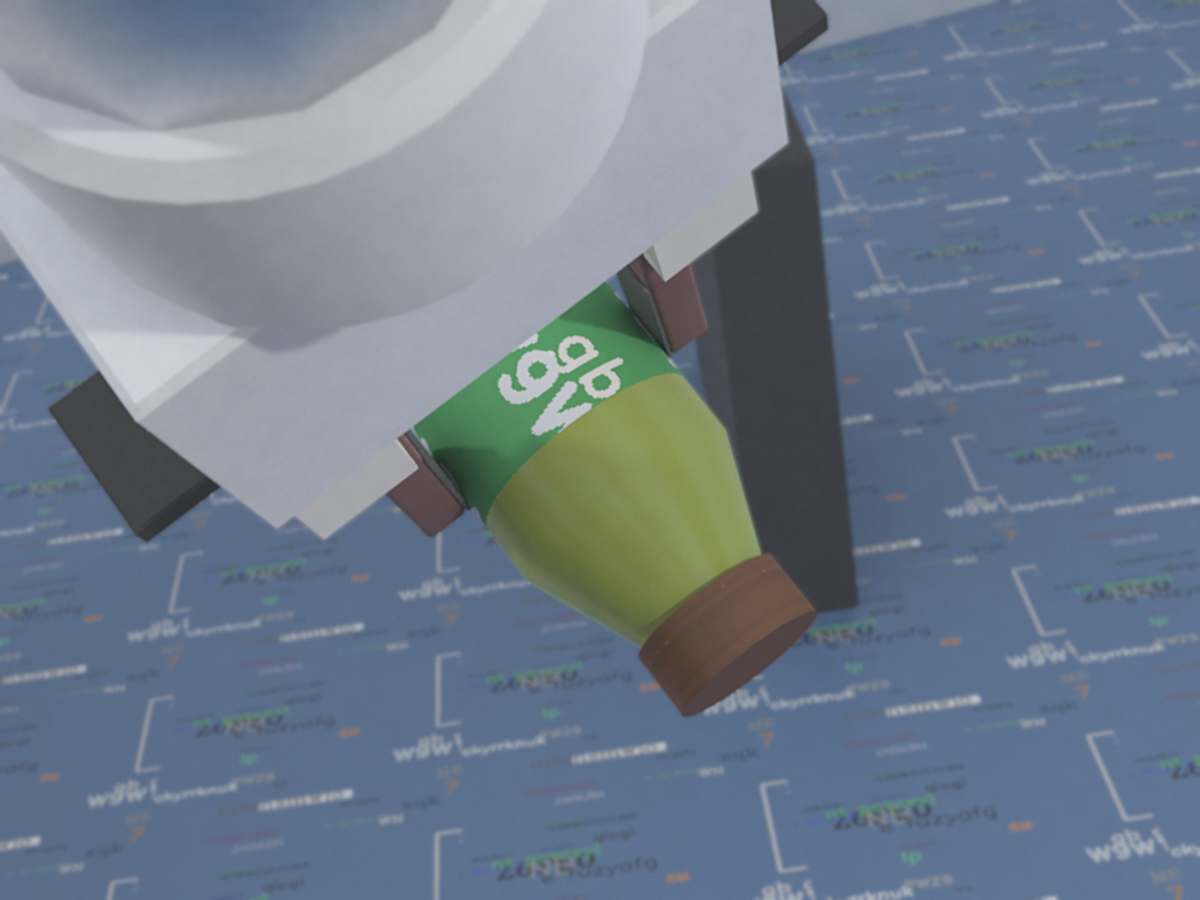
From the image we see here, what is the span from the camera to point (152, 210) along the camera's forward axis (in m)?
0.203

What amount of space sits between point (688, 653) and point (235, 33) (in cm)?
21.4

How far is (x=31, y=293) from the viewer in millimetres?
2845

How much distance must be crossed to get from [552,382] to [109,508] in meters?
1.960

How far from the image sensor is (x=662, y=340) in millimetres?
395

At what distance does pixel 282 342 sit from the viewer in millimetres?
249

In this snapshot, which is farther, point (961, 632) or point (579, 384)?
point (961, 632)

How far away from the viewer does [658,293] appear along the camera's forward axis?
14.65 inches

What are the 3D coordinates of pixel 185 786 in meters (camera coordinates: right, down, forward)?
(-0.341, 0.277, 1.817)

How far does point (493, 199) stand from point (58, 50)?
0.051 meters

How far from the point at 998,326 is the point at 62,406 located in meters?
2.125

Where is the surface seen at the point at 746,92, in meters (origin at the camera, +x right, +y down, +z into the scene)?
(0.018, -0.045, 0.276)

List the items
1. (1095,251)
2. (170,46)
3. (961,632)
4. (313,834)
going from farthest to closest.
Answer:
(1095,251), (961,632), (313,834), (170,46)

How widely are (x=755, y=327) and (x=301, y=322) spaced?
1.559 meters

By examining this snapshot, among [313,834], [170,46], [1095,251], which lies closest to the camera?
[170,46]

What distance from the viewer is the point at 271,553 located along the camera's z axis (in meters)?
2.146

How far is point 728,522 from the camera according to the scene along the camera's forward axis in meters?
0.385

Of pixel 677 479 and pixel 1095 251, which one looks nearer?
pixel 677 479

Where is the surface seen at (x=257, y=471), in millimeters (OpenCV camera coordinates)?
(-43, 3, 275)

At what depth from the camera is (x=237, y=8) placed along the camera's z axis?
17.7 centimetres

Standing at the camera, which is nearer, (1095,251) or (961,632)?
(961,632)

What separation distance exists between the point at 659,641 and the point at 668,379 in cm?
4.7

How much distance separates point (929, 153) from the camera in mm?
2843
